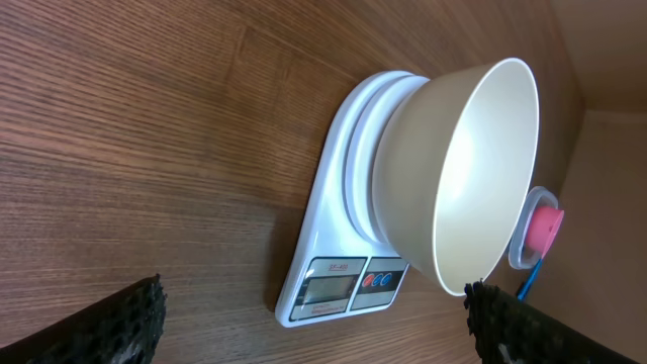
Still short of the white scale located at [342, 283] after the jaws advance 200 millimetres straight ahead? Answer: Nope.
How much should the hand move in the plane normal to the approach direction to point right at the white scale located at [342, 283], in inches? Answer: 0.6 to the right, then 4.9 down
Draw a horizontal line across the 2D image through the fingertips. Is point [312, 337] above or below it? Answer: Below.
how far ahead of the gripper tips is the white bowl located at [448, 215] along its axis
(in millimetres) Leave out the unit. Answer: 189
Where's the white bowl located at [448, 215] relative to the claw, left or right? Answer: right
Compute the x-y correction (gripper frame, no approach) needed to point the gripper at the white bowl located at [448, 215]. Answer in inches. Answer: 4.6 to the right, then 3.5 down
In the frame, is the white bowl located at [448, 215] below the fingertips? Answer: Nope.
